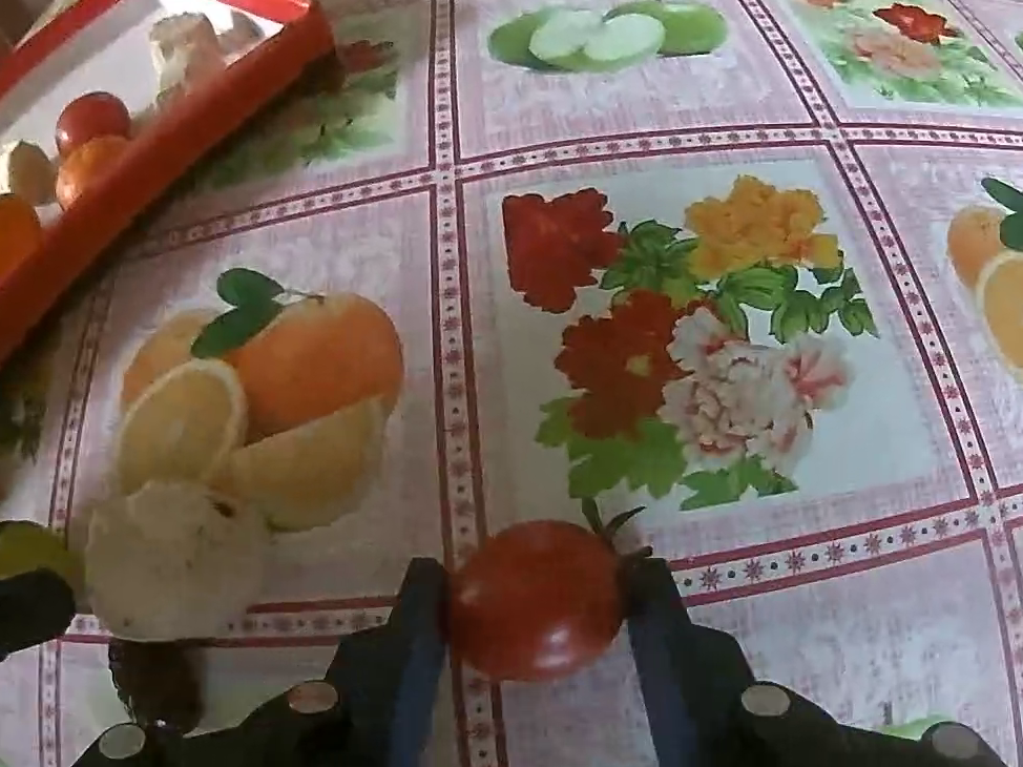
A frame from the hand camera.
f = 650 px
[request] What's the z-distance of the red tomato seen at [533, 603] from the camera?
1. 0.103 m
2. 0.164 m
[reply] 1
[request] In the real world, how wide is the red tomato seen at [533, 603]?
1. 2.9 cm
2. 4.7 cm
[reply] 1
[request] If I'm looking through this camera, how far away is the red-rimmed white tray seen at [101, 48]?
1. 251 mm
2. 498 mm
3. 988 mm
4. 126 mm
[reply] 1
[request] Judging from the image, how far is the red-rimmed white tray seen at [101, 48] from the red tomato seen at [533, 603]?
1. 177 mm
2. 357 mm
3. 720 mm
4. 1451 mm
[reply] 2
